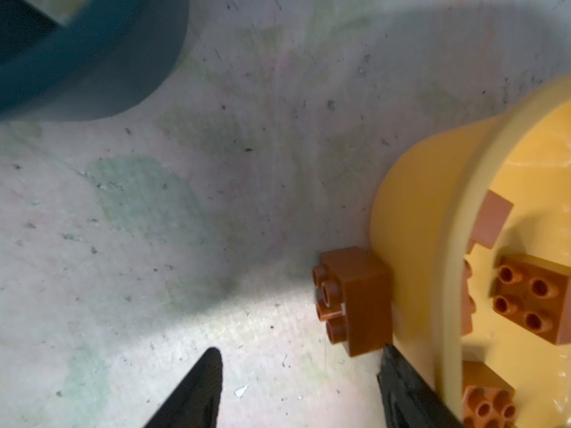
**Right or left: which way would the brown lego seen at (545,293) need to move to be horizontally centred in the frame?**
Left.

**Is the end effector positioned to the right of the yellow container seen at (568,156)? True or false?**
False.

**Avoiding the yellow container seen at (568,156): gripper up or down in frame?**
Down.

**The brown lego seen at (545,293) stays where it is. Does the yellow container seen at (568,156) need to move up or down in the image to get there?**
Down.

